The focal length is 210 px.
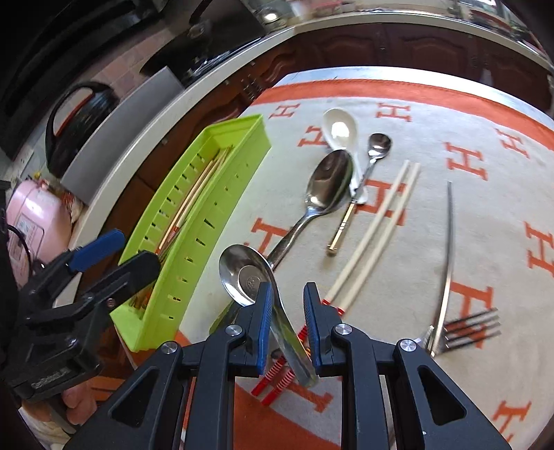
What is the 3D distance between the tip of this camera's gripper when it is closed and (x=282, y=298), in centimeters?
3.6

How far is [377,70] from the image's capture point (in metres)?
0.30

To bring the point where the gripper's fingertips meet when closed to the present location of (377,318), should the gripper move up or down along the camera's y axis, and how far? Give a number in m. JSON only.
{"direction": "down", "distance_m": 0.019}

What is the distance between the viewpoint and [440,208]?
0.14 metres

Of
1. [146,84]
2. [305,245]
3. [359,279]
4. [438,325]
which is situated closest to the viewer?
[438,325]

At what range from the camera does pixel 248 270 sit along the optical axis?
17.0cm

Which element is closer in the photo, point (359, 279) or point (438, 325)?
point (438, 325)

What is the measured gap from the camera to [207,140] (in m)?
0.29

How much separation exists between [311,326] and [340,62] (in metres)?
0.97

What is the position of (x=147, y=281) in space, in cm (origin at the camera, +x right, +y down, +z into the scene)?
(-8.0, 2.5, 10.1)

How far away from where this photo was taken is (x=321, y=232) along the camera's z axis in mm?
177

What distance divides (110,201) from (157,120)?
0.18m

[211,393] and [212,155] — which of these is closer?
[211,393]

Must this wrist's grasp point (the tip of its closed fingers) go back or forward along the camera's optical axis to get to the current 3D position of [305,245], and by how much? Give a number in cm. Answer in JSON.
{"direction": "forward", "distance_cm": 4.8}

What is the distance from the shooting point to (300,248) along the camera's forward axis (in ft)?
0.58

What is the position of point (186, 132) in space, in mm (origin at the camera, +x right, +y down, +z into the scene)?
(-229, -243, 405)

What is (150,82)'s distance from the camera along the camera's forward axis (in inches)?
12.06

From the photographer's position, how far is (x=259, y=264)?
0.17 metres

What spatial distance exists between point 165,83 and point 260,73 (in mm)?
317

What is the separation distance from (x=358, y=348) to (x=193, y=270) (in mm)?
176

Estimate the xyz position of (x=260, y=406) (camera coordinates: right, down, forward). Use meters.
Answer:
(-0.020, 0.130, 0.124)

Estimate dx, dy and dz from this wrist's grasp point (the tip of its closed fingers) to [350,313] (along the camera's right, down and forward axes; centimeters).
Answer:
(4.4, 1.6, 0.8)

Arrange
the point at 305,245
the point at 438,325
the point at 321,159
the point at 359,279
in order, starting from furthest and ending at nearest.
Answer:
the point at 321,159 → the point at 305,245 → the point at 359,279 → the point at 438,325

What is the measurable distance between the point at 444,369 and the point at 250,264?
169 mm

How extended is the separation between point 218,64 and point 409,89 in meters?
0.53

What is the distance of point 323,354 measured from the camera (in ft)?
0.23

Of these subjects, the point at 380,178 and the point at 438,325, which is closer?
the point at 438,325
